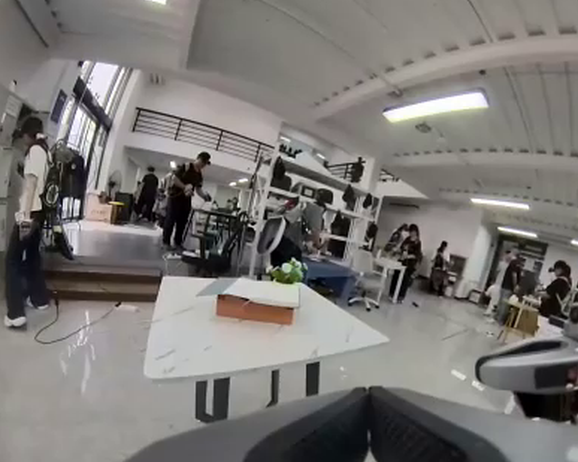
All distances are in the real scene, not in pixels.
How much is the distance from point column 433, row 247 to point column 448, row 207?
3.9 feet

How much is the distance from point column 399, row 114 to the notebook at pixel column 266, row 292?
8.4 feet

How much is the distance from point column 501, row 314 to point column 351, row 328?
15.7 feet

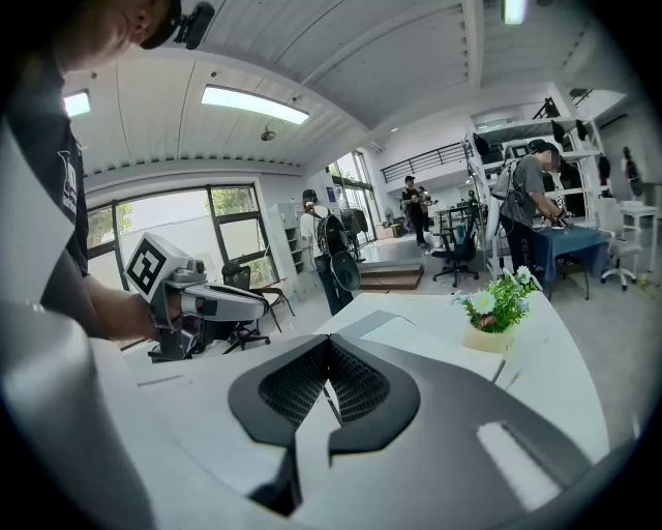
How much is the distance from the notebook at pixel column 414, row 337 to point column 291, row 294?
9.6 feet

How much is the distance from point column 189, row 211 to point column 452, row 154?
28.7 feet

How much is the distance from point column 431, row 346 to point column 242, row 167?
11.3 feet

